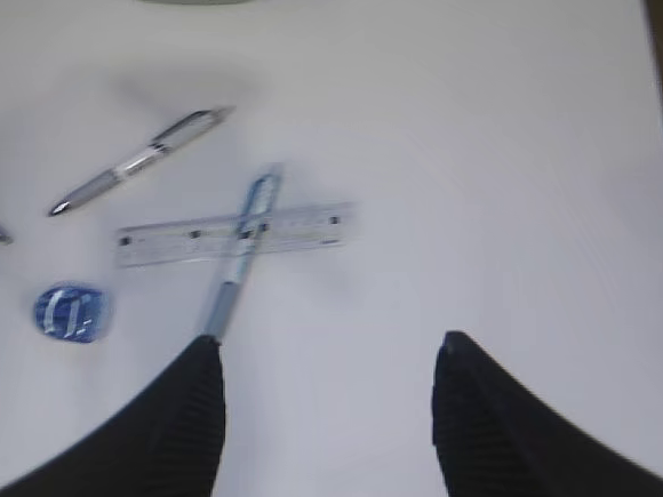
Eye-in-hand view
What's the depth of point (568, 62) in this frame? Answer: Approx. 43.5 cm.
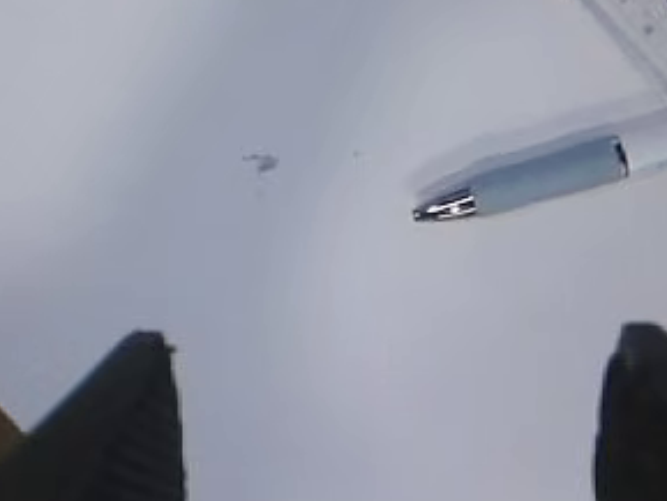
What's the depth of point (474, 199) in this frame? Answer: Approx. 28.7 cm.
